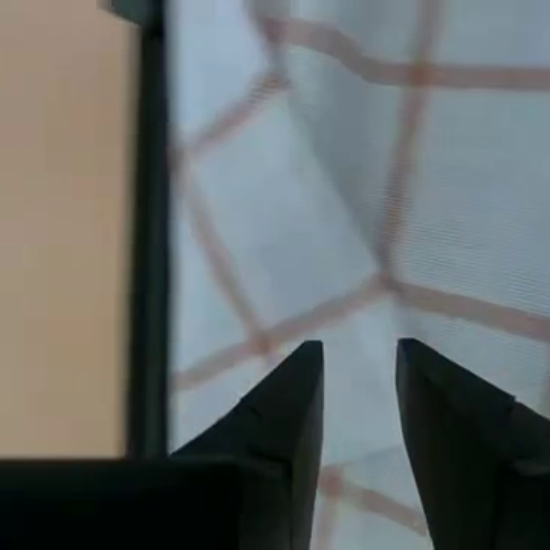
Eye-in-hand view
Give the two-axis move, ignoring depth, that centers the gripper on the cloth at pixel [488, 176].
[A] left: 4 centimeters, down: 4 centimeters
[B] right: 4 centimeters, down: 4 centimeters
[C] right: 4 centimeters, up: 4 centimeters
[D] left: 4 centimeters, up: 4 centimeters
C
Along the tool's pointing axis, how far past the tip is the cloth?
[A] 3 centimeters
[B] 4 centimeters
B
